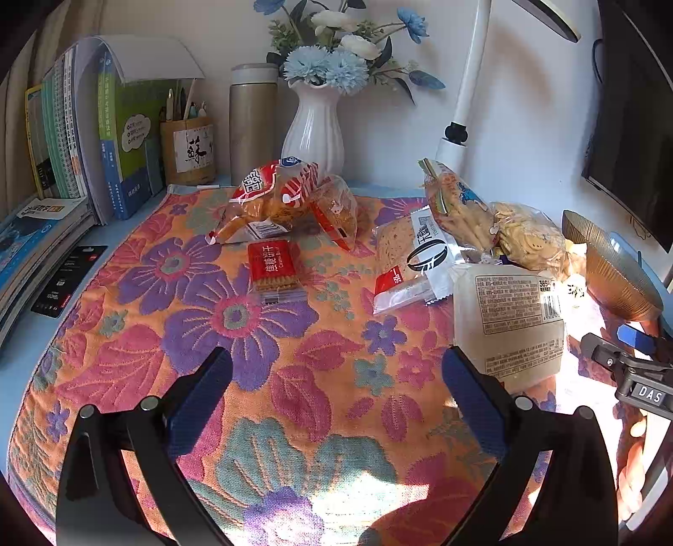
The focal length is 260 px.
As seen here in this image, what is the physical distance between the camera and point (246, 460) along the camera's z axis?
106 mm

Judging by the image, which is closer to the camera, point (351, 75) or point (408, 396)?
point (408, 396)

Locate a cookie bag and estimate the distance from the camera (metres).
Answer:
(528, 240), 0.172 metres

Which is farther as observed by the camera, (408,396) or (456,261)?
(456,261)

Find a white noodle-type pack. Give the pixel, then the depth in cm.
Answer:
(410, 261), 19.4 cm

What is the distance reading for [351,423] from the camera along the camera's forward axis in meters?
0.13

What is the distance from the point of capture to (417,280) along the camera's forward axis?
0.19 meters

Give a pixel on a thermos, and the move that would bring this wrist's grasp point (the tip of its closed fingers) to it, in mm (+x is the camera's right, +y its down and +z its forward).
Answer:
(253,122), offset (-115, -250, 171)

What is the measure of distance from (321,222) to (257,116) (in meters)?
0.20

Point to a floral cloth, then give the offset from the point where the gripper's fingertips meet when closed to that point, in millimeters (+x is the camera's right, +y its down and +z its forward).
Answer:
[253, 378], offset (-51, 28, 15)

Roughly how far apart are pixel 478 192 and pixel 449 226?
373 millimetres

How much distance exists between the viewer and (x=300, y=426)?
5.01 inches

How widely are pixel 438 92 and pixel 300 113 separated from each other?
24.2 centimetres

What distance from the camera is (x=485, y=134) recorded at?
378 mm

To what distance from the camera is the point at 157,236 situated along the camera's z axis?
0.25 meters

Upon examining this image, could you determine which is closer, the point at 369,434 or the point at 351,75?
the point at 369,434

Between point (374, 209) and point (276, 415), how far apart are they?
0.27 metres

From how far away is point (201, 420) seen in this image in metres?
0.07

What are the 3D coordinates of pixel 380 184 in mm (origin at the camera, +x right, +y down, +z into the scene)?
(83, -173, 457)

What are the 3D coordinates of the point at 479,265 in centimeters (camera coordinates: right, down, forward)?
(9.8, -0.8, 15.9)

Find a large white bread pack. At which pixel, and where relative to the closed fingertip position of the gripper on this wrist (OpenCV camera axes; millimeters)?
(511, 324), offset (121, -2, 17)

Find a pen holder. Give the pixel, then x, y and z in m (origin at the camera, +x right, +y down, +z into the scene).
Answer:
(189, 149), at (-0.230, -0.200, 0.326)

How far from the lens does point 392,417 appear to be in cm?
13.7
